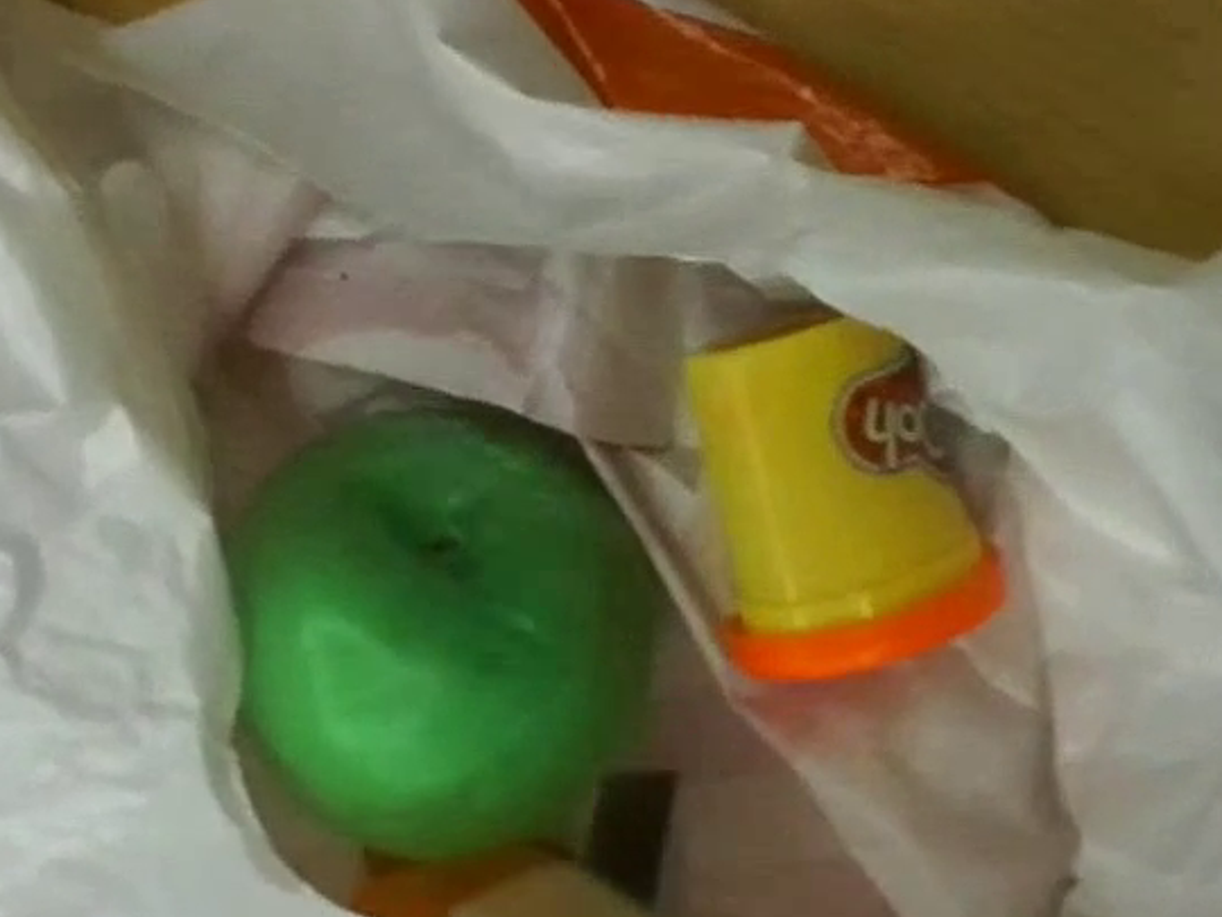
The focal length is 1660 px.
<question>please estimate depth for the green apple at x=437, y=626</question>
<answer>Approximately 278 mm.</answer>
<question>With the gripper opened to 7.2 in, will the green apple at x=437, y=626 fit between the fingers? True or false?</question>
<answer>true</answer>
